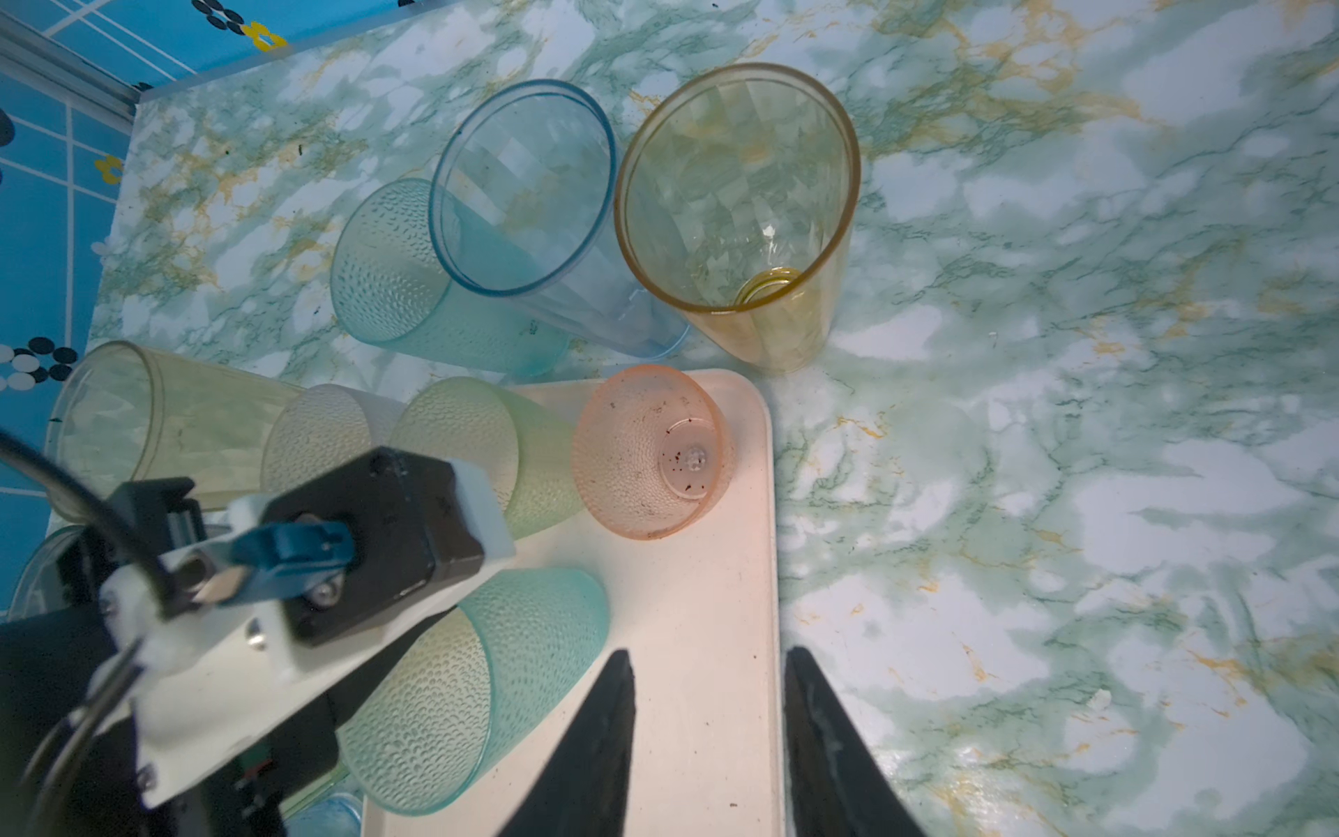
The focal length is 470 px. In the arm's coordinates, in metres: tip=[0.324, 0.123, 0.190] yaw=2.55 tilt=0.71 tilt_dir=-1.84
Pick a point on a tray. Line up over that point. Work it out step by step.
Tray: at (690, 585)
Where the gripper would land: (784, 567)
Offset right in the image ≈ -0.054 m
Offset up in the image ≈ -0.011 m
Image right, in the arm's axes = (cos(yaw), sin(yaw)) = (cos(2.55), sin(2.55)) = (-0.830, 0.558)
Image up, in the arm's axes = (-sin(yaw), cos(yaw)) = (-0.558, -0.830)
Move = offset right × image right + offset up × image up = -0.054 × (-0.830, 0.558) + (-0.011) × (-0.558, -0.830) = (0.051, -0.021) m
New position = tip + move = (0.324, 0.123) + (0.051, -0.021) = (0.375, 0.102) m
Length of the move = √(0.051² + (-0.021)²) = 0.055 m
Lined up before moving (within 0.02 m)? 0.055 ≥ 0.02, so no
